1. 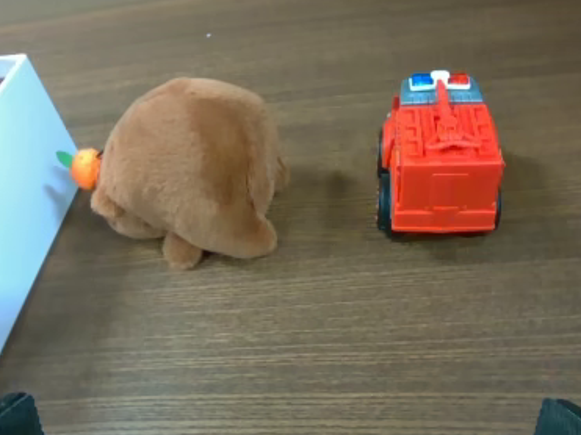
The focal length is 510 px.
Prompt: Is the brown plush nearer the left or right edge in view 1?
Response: left

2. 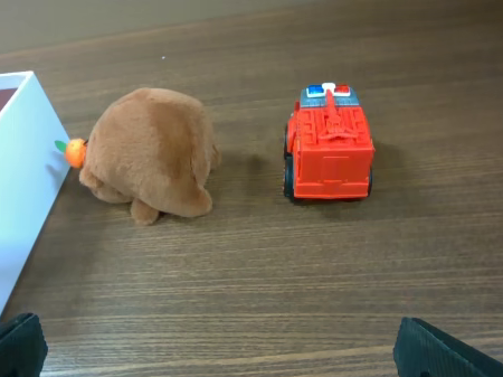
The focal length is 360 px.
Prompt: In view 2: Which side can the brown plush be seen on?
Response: left

